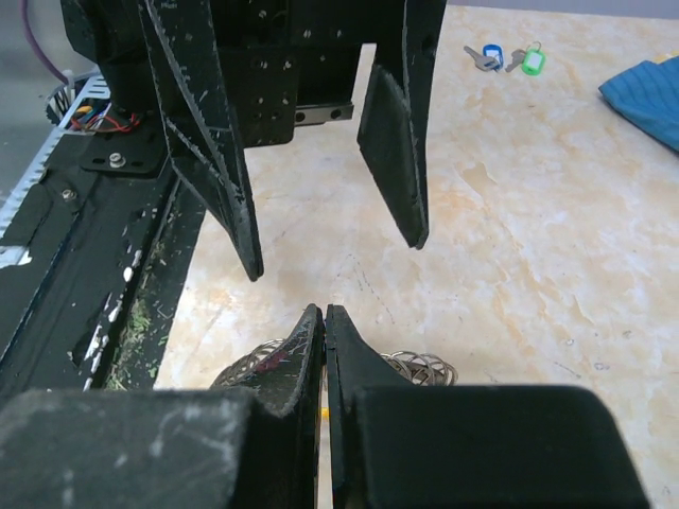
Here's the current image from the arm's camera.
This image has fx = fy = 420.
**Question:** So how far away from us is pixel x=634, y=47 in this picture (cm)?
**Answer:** Approximately 52.1 cm

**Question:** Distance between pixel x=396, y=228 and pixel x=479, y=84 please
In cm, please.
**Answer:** Approximately 23.5 cm

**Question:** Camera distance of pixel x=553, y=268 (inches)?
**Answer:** Approximately 13.3 in

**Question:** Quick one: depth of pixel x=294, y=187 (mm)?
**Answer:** Approximately 376 mm

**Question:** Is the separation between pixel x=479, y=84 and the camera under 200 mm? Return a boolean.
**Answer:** False

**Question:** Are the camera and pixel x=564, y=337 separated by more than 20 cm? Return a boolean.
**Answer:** True

